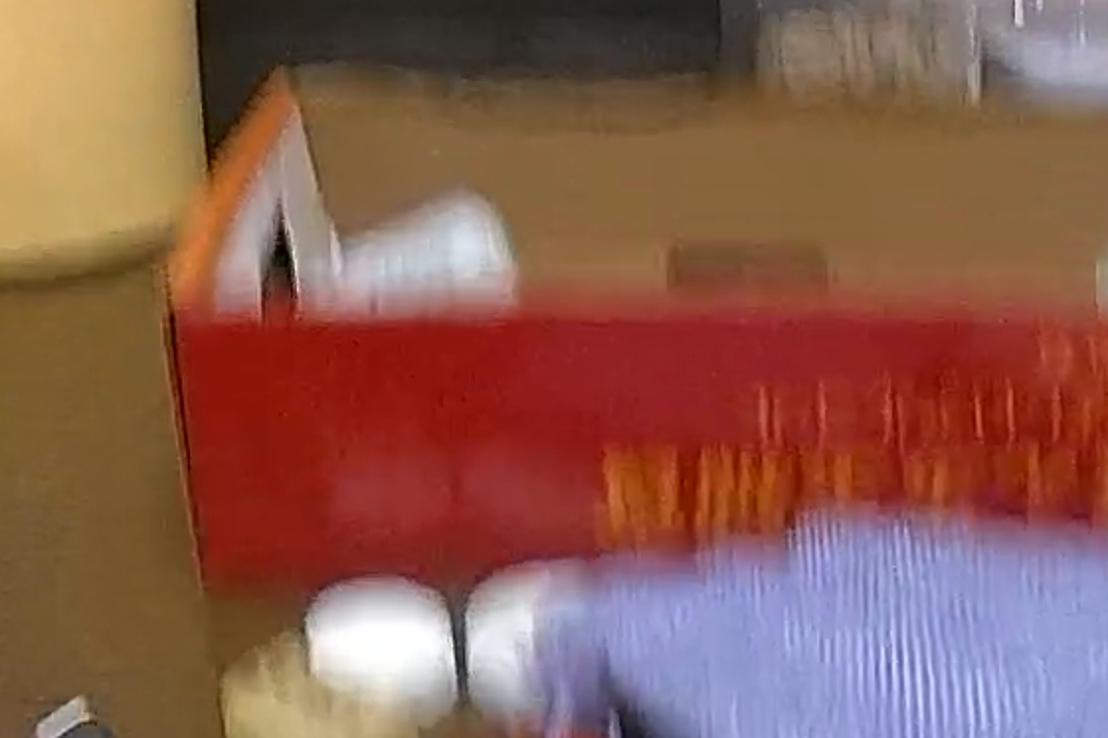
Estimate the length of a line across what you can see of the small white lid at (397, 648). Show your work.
True size ~ 2.9 cm
Edges: (305, 648), (456, 648)
Size in the image = 456 - 305 = 151 px
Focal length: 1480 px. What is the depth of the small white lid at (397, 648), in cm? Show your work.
Depth = focal length * true size / size in the image = 1480 * 2.9 / 151 = 28.4 cm
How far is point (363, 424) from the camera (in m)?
0.297
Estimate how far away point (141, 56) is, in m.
0.525
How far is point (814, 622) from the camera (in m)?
0.242
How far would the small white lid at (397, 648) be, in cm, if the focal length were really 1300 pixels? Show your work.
Depth = focal length * true size / size in the image = 1300 * 2.9 / 151 = 25.0 cm
